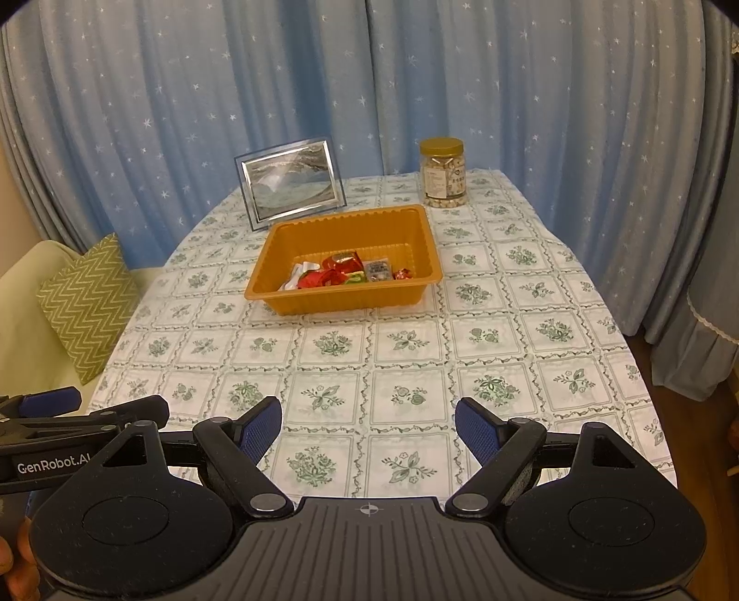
Question: closer one? the spot at pixel [526, 193] / the spot at pixel [219, 97]
Tell me briefly.
Answer: Closer: the spot at pixel [219, 97]

Question: For my depth test, please say which of the spot at pixel [450, 370] and the spot at pixel [78, 255] is the farther object. Answer in a sentence.
Answer: That would be the spot at pixel [78, 255].

Question: From where this photo was taken, how far away is the spot at pixel [589, 225]? Tell me briefly.
Answer: Roughly 89.3 cm.

